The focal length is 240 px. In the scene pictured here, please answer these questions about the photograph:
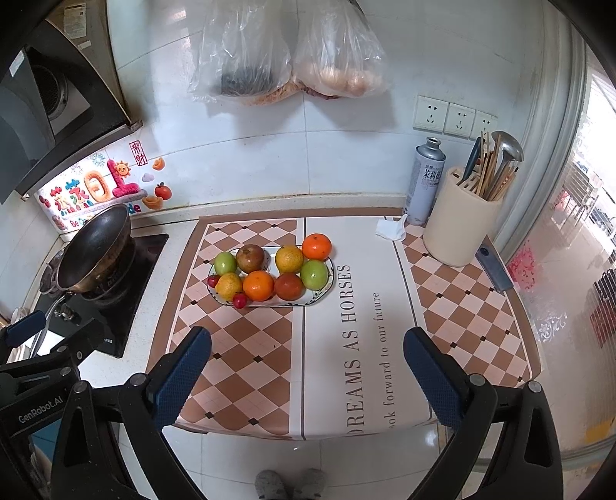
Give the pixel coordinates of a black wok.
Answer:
[94, 250]

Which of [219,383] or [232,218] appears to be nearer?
[219,383]

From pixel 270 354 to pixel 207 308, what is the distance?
0.594ft

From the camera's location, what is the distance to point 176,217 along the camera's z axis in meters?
0.690

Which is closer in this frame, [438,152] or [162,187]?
[438,152]

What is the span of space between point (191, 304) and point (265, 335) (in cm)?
19.5

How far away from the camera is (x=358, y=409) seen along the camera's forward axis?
0.343 m

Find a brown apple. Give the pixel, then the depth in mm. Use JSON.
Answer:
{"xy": [250, 258], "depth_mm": 494}

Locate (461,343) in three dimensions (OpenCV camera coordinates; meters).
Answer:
(0.323, 0.170, 0.397)

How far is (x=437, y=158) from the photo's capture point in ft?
1.525

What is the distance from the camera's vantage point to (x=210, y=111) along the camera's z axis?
451mm

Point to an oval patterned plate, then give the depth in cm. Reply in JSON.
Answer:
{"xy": [325, 287], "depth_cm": 48.3}

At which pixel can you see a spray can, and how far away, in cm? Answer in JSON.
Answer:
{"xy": [426, 181], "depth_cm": 51.1}

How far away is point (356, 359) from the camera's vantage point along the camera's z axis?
0.405 metres

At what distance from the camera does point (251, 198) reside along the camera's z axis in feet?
2.181

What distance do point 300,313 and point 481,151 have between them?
1.703 feet

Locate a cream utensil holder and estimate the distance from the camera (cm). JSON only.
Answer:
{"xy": [460, 221], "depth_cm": 43.3}

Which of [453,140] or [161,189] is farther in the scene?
[161,189]

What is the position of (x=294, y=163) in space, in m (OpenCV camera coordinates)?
(-0.030, -0.254, 0.579)

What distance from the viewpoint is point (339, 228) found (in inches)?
24.64

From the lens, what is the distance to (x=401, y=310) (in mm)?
461

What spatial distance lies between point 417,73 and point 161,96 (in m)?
0.605

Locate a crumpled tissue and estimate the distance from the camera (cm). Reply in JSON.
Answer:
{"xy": [393, 229], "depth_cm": 59.8}
